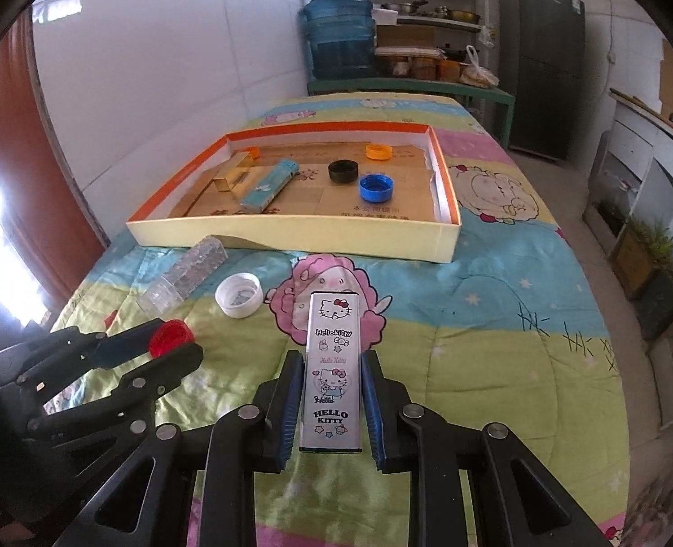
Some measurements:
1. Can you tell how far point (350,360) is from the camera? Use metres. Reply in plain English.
Approximately 0.118 m.
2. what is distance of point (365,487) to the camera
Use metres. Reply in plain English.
0.096 m, roughly.
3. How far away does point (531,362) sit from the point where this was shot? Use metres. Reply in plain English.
That's 0.127 m.
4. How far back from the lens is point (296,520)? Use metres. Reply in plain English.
About 0.086 m.
